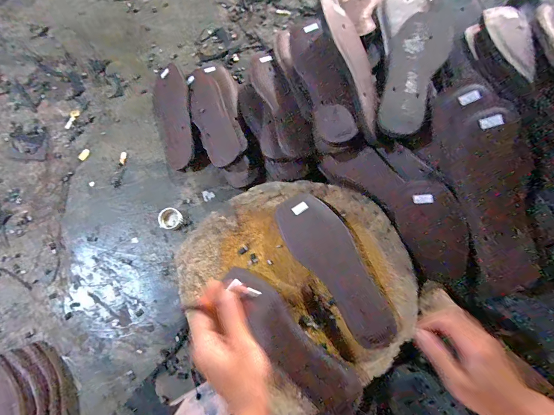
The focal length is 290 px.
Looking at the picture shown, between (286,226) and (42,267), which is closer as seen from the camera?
(286,226)

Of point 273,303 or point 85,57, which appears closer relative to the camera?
point 273,303

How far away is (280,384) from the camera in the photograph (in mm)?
415

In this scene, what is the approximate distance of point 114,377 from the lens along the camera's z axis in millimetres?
487

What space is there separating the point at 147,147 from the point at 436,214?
1.859ft

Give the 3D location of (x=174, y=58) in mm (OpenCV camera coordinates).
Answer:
(-245, -356, 684)

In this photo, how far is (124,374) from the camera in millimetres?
489

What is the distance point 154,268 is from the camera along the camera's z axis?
54.5 centimetres

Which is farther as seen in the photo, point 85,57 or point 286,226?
point 85,57

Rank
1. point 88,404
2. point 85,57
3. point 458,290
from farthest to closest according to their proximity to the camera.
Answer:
point 85,57, point 88,404, point 458,290

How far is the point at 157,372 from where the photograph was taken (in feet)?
1.628

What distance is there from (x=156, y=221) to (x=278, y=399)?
0.382 m

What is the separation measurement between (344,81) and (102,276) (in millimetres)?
557

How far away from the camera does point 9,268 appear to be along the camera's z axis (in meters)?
0.560

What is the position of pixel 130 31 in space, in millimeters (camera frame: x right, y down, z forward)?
(-366, -440, 714)

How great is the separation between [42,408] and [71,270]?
218 mm

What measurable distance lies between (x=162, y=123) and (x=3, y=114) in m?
0.408

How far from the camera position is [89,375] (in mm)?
489

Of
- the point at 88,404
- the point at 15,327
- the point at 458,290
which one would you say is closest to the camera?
the point at 458,290

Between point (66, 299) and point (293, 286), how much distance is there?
425mm

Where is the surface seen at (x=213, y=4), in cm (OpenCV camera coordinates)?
(-16.4, -52.7, 74.0)

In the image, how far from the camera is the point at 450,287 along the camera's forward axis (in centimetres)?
42.2

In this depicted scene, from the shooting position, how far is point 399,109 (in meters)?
0.438
